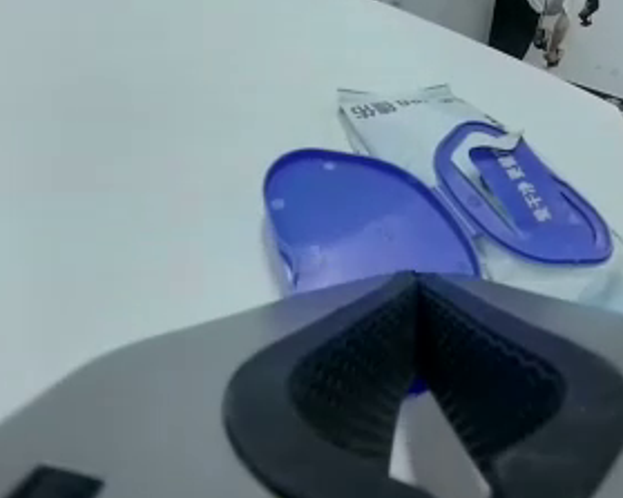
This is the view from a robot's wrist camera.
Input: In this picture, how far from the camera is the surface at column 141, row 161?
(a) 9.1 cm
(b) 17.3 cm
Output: b
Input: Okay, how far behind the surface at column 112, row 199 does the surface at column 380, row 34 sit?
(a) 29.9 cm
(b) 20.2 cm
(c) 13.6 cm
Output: b
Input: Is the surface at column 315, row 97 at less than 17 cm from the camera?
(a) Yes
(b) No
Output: b
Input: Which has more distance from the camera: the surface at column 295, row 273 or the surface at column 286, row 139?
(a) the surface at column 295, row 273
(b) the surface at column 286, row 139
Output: b
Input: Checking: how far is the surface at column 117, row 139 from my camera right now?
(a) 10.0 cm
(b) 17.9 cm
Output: b
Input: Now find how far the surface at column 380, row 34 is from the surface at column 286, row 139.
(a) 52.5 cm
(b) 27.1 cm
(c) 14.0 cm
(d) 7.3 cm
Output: b
